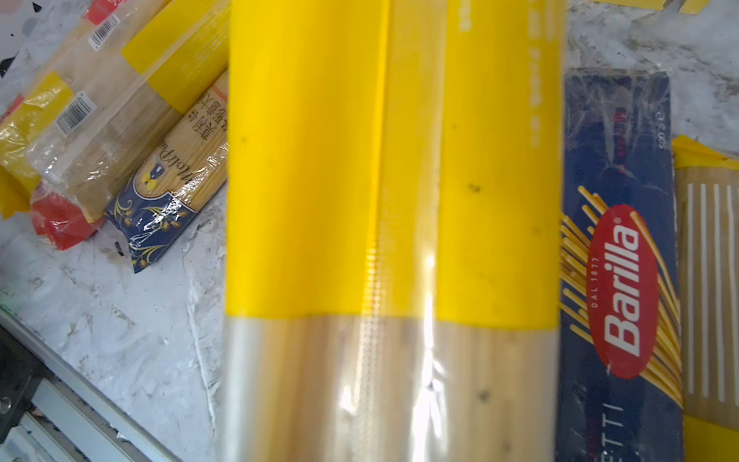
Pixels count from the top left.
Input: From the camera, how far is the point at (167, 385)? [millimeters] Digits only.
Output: 286
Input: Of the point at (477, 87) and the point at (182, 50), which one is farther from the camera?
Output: point at (182, 50)
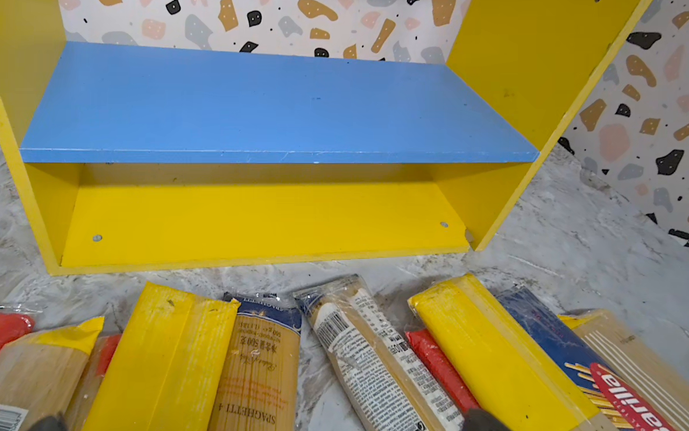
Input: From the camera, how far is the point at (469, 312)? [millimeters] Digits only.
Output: 393
